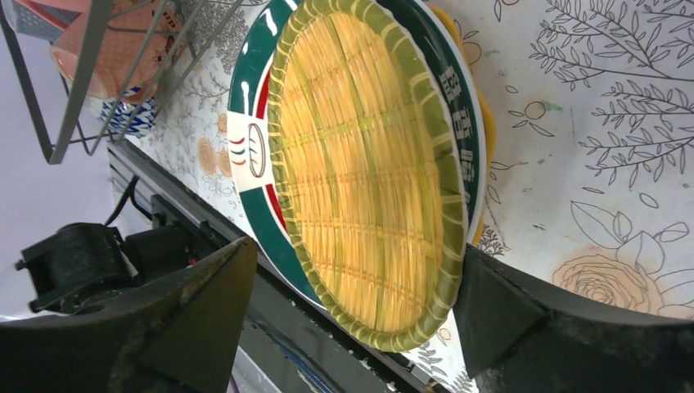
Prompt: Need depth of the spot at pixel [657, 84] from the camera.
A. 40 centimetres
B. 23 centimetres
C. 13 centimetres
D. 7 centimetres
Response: C

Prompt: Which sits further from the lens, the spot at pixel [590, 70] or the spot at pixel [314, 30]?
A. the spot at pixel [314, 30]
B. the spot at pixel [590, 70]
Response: A

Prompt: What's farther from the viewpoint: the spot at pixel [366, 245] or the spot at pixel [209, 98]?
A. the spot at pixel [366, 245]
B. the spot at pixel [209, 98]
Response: B

